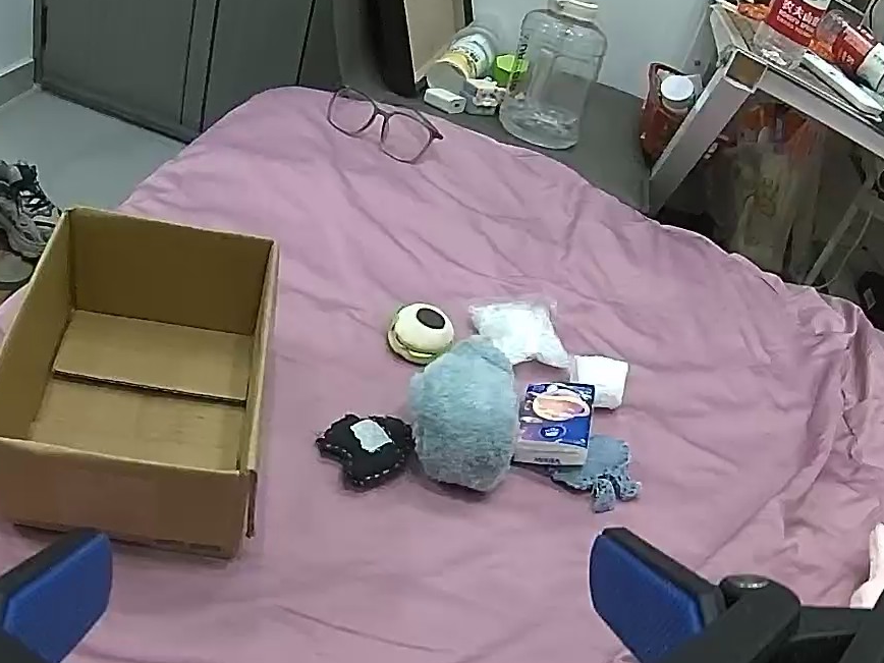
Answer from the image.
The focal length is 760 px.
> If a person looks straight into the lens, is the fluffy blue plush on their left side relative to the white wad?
no
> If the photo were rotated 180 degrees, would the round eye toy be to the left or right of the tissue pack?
right
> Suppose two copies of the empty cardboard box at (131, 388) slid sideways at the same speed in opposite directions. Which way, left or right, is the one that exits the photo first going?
left
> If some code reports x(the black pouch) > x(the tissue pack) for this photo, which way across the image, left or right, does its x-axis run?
left
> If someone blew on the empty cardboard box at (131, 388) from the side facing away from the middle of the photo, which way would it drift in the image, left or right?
right
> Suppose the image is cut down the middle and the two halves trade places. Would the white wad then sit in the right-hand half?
no
